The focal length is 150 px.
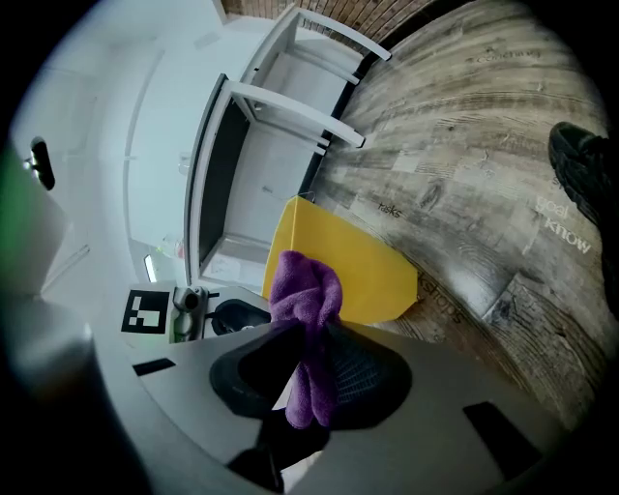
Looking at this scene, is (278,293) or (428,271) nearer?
(278,293)

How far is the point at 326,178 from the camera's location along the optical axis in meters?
1.018

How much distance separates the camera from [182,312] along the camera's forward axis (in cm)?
12.3

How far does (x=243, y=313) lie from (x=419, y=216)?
0.412 m

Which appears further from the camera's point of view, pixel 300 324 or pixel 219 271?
pixel 219 271

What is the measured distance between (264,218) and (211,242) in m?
0.577

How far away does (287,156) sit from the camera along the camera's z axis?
1.216m

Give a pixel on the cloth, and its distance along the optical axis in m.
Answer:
(308, 294), 0.113 m

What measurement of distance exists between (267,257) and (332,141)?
1.300m

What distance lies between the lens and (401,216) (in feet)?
1.173

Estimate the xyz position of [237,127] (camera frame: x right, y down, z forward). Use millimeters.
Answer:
(-515, -828, 759)

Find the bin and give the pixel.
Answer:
[358, 270]

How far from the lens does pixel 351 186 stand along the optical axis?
653mm

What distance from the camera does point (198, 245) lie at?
0.728 m

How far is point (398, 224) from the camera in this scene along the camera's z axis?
0.362 meters

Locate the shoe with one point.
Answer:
[590,164]

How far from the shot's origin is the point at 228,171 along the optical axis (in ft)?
3.218

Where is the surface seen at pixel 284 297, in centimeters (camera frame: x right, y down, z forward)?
(-2.3, 4.1, 11.6)

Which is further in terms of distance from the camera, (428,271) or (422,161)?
(422,161)

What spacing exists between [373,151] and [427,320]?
0.647 metres
